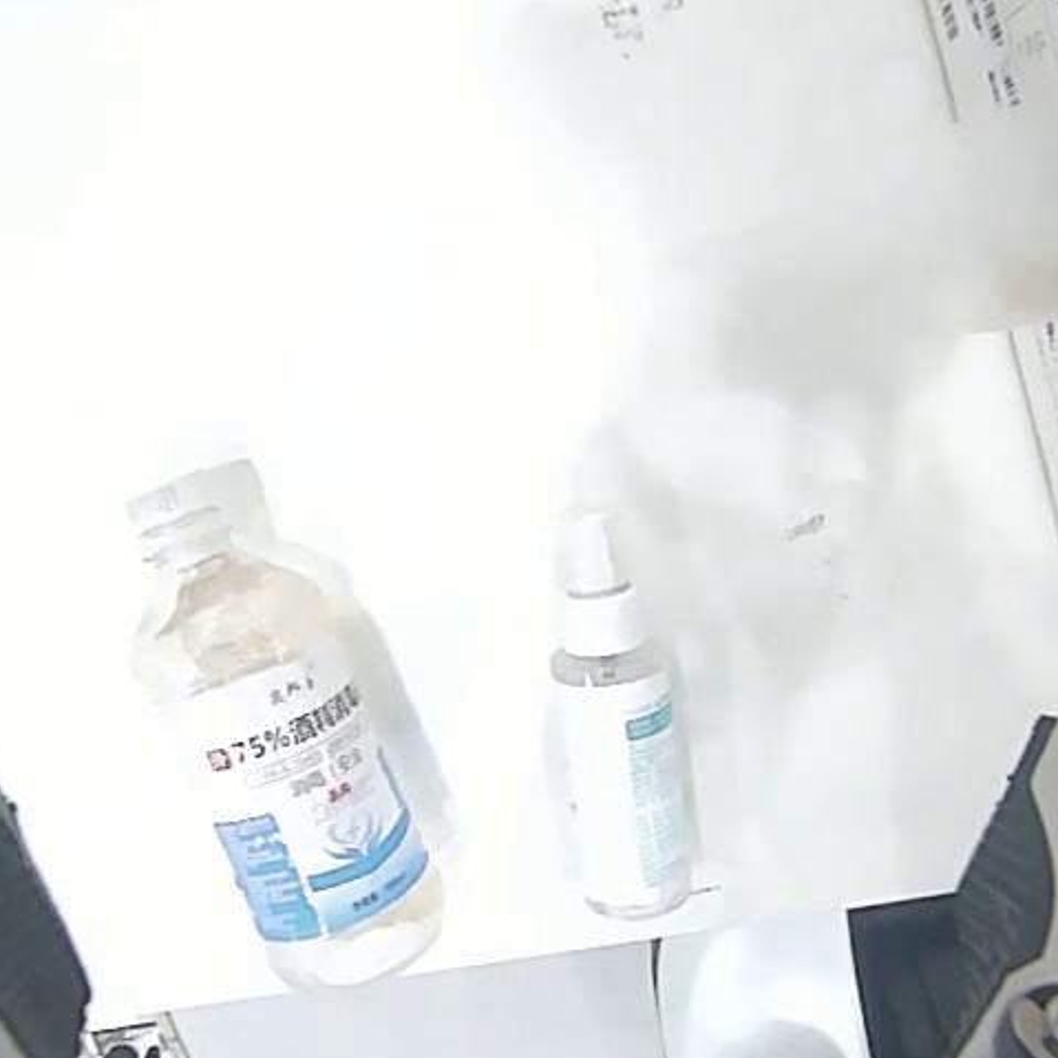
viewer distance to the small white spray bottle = 0.348 m
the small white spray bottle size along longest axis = 0.139 m
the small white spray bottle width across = 0.038 m
